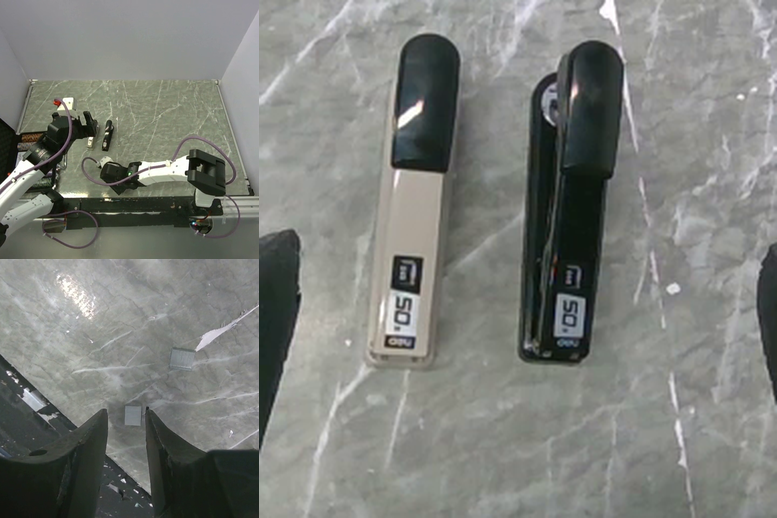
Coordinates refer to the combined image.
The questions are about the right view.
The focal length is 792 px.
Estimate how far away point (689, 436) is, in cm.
38.9
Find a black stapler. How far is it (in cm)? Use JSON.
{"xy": [570, 206], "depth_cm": 36.0}
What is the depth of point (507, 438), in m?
0.370
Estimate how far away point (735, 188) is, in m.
0.437
